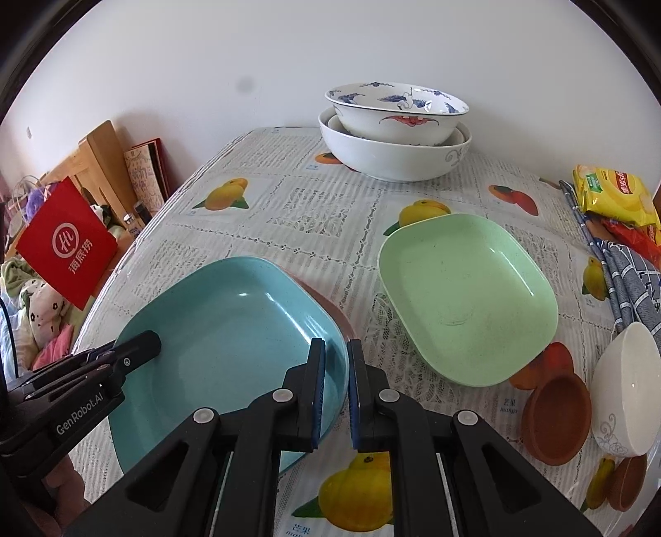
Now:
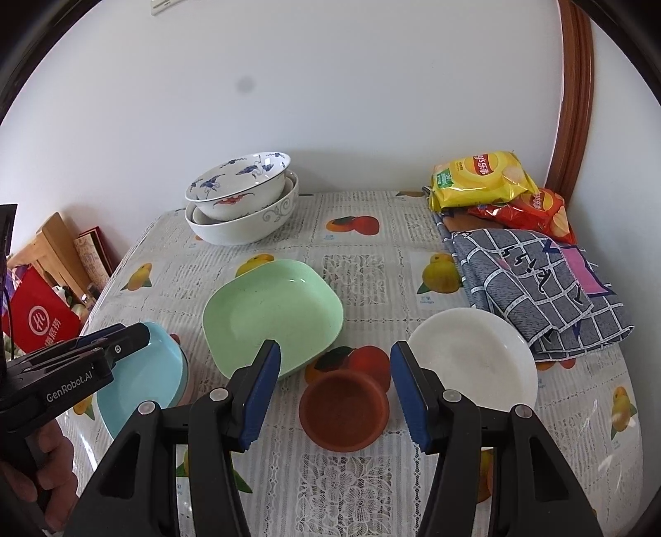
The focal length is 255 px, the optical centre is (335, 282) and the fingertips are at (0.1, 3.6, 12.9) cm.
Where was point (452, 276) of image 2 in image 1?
[601, 284]
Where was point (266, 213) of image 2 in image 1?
[451, 152]
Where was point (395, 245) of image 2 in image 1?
[559, 234]
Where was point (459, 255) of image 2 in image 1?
[611, 265]
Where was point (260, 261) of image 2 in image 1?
[434, 209]
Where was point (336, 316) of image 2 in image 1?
[551, 305]
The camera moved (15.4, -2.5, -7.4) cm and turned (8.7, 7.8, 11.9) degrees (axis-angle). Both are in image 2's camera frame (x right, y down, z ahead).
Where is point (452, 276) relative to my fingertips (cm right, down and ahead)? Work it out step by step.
Same point in image 1: (601, 284)
Lens distortion: too large to triangulate
Depth by eye ≈ 30.5 cm
Right of the camera ≈ 15.2 cm
Down from the camera ≈ -0.7 cm
Offset = (right, down, depth) − fingertips = (15.2, -0.7, 30.5) − (0.1, 3.6, 12.9) = (15.1, -4.3, 17.6) cm
Between the fingers? no
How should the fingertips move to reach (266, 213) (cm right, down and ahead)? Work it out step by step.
Same point in image 1: (451, 152)
Lens distortion: too large to triangulate
Depth by eye ≈ 32.5 cm
Right of the camera ≈ -9.3 cm
Down from the camera ≈ -9.2 cm
Offset = (right, down, depth) − fingertips = (-9.3, -9.2, 32.5) − (0.1, 3.6, 12.9) = (-9.4, -12.8, 19.6) cm
Between the fingers? no
